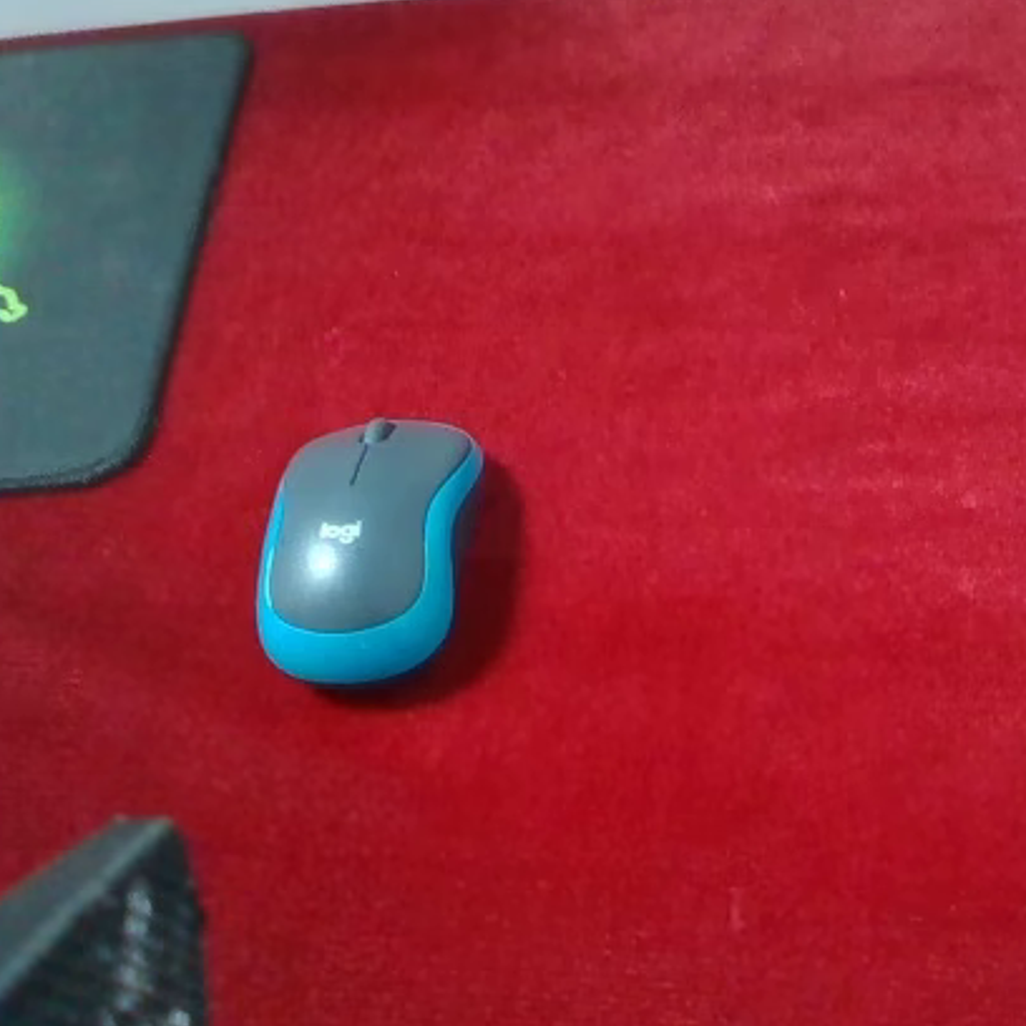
Prompt: I need the width of the mouse seen at (370,501). A rough figure will do.
Response: 0.05 m.

Prompt: If I'm looking through this camera, how far away is the mouse seen at (370,501)?
A. 0.13 m B. 0.19 m C. 0.42 m D. 0.28 m
Response: C

